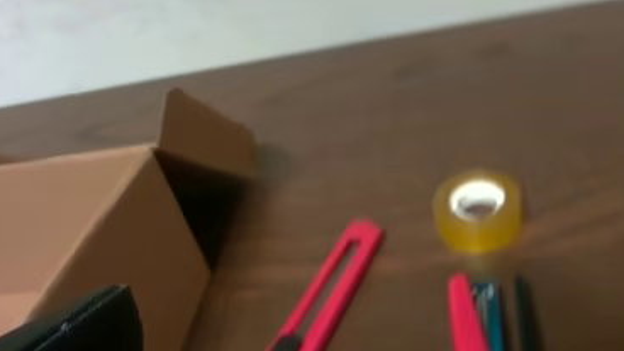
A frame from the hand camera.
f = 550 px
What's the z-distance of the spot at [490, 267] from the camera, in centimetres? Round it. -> Measured from the camera, the spot at [490, 267] is 31cm away.
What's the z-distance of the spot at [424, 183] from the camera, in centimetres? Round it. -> Measured from the camera, the spot at [424, 183] is 39cm away.
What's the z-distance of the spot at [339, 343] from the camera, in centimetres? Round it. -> Measured from the camera, the spot at [339, 343] is 30cm away.
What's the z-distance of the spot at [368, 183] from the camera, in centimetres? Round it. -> Measured from the camera, the spot at [368, 183] is 40cm away.
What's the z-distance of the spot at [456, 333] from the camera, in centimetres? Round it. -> Measured from the camera, the spot at [456, 333] is 27cm away.
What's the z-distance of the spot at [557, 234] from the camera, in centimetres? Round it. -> Measured from the camera, the spot at [557, 234] is 31cm away.
